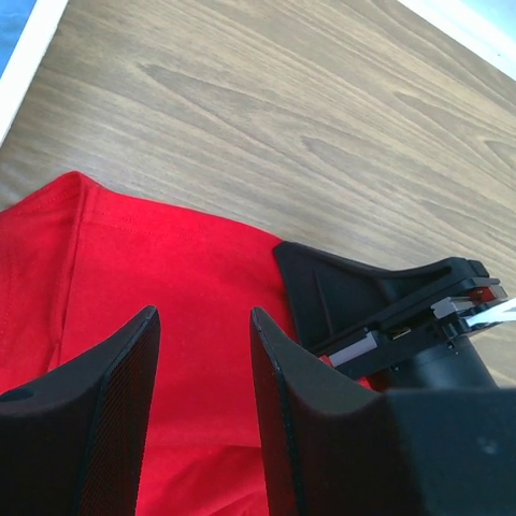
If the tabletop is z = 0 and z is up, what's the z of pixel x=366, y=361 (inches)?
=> Its height is 3.7 inches.
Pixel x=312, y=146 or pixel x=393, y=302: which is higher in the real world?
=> Pixel x=393, y=302 is higher.
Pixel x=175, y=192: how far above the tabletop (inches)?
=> Its height is 0.0 inches.
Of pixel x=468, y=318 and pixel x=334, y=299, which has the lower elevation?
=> It's pixel x=334, y=299.
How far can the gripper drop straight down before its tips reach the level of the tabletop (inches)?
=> The tips are 5.1 inches up.
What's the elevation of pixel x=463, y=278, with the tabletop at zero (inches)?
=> Its height is 4.8 inches.
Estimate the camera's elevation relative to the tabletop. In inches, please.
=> It's 10.8 inches up.
